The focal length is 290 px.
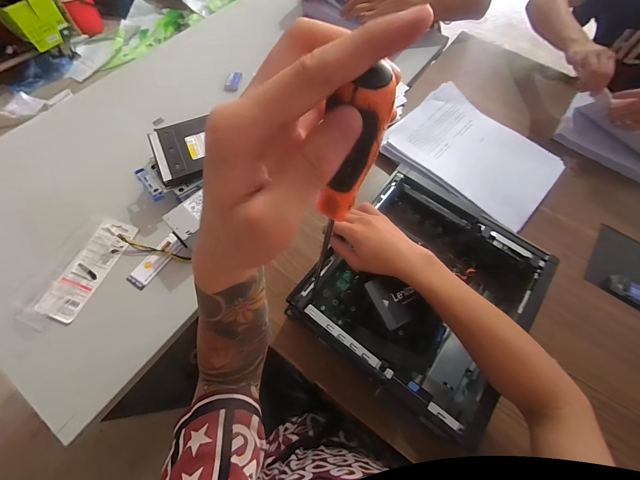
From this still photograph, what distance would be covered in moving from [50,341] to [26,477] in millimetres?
1093

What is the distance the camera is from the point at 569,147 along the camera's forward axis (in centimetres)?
73.0

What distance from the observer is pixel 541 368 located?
0.336 metres

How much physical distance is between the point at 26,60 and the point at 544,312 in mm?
2744

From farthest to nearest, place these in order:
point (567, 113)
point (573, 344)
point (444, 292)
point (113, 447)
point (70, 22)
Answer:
point (70, 22) → point (113, 447) → point (567, 113) → point (573, 344) → point (444, 292)

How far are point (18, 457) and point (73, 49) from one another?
2.316 m

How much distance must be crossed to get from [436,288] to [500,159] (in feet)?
1.312

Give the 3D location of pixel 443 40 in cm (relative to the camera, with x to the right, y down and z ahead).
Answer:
(36.1, -57.8, 85.4)

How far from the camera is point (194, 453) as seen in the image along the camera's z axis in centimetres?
25.4

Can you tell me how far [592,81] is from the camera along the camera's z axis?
2.152 ft

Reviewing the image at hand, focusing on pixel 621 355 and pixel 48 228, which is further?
pixel 48 228

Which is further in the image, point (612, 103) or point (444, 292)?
point (612, 103)

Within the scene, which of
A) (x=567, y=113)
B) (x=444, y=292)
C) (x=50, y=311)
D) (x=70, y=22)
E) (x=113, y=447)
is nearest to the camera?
(x=444, y=292)

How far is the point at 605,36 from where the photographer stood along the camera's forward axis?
85.9 centimetres

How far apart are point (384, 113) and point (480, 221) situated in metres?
0.438

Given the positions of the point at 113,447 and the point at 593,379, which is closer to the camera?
the point at 593,379

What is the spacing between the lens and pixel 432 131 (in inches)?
24.62

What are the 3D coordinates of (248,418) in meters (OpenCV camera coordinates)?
(-0.071, 0.178, 0.293)

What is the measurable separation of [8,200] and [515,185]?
3.322 ft

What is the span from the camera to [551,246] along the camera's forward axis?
601 mm

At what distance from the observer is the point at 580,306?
0.538 m

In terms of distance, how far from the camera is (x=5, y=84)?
1.743 meters

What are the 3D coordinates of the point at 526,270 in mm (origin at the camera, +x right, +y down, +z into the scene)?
(333, 48, 472)
